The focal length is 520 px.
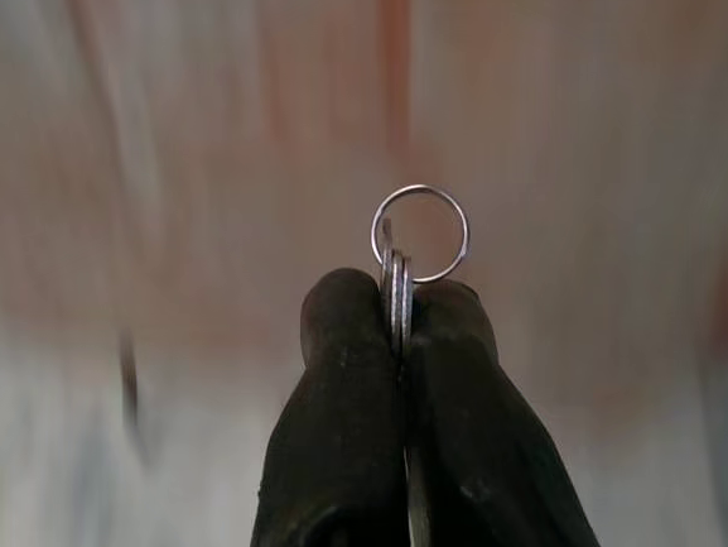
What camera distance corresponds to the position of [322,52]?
0.218m

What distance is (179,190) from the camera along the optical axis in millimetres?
319

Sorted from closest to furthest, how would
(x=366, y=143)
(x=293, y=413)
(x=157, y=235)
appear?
(x=293, y=413) → (x=366, y=143) → (x=157, y=235)

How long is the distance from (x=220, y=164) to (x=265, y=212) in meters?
0.039

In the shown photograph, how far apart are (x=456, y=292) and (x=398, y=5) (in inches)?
5.82

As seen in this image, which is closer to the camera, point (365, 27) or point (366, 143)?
point (365, 27)

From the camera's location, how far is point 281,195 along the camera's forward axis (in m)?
0.292

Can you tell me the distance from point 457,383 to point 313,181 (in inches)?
8.83

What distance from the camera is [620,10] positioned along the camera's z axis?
17.4 cm

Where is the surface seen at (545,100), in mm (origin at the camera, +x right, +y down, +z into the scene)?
(72, -69, 206)

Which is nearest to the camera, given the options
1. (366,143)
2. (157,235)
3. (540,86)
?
(540,86)

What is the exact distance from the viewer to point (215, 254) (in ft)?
1.186

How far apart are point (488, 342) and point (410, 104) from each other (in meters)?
0.171

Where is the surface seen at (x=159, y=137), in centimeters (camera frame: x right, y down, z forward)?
(-11.6, -7.7, 28.6)

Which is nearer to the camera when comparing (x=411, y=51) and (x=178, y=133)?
(x=411, y=51)

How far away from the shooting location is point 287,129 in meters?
0.255

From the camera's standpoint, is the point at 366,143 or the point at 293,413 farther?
the point at 366,143

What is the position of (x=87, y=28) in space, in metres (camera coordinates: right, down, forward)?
(-0.133, -0.118, 0.242)

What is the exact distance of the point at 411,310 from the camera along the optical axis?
0.086 meters

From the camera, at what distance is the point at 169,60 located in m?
0.243

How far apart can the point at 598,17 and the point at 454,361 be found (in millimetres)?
163

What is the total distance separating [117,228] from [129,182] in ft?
0.203

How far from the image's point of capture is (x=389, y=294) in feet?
0.285
